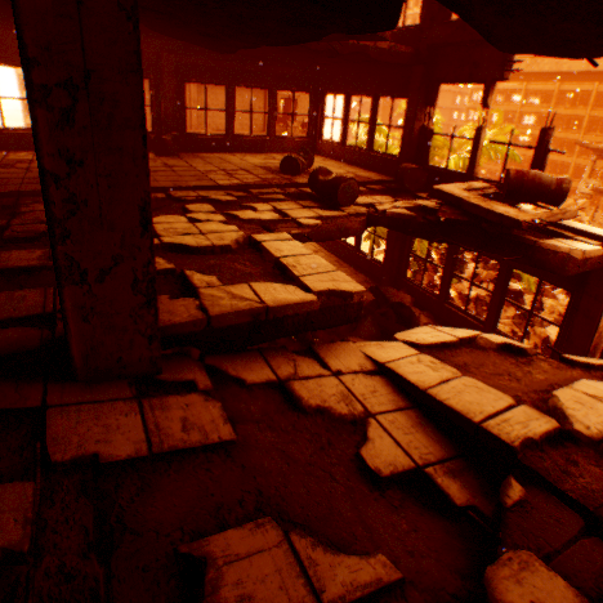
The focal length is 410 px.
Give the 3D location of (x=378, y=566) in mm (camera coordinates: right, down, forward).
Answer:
(394, 1336, 2252)

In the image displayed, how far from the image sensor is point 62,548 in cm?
206

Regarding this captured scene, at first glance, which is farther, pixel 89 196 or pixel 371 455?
pixel 371 455

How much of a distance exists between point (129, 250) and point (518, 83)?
71.6 m

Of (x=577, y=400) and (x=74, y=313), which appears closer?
(x=74, y=313)

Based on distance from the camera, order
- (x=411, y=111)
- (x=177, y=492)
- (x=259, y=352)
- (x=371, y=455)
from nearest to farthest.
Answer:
1. (x=177, y=492)
2. (x=371, y=455)
3. (x=259, y=352)
4. (x=411, y=111)

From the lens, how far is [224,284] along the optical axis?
428 centimetres

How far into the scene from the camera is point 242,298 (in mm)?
3812

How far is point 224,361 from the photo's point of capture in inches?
144

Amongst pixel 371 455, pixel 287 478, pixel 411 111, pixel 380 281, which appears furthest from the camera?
pixel 380 281

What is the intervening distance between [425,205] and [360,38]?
130 inches

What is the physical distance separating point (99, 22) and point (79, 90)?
382mm

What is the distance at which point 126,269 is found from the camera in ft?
9.20

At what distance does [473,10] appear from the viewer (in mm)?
3167

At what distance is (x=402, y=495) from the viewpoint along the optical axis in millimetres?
2880

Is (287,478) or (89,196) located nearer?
(89,196)

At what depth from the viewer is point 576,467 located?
2.84 metres

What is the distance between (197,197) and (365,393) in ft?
16.5

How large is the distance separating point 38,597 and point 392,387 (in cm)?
282

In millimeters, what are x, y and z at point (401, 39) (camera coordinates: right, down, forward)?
(2430, -6399, 9387)

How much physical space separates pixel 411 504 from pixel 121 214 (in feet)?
8.73

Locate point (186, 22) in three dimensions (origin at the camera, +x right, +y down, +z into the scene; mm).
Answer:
(-1371, -3320, 4605)

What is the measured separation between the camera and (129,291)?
2.88m
